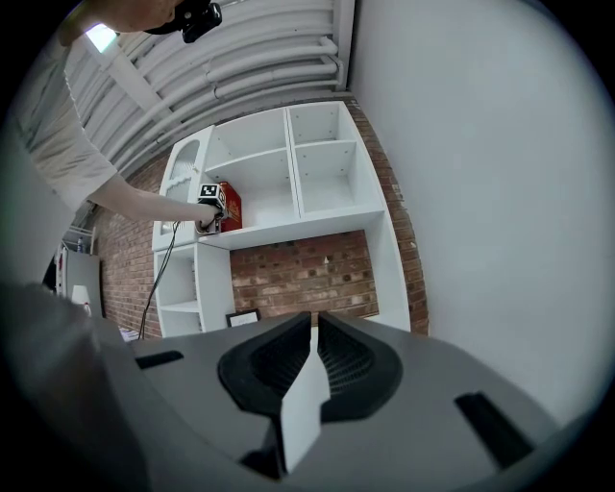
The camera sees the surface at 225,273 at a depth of 62 centimetres.
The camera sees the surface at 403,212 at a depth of 77 centimetres.
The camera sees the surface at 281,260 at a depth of 75 centimetres.
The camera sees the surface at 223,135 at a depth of 64 centimetres.
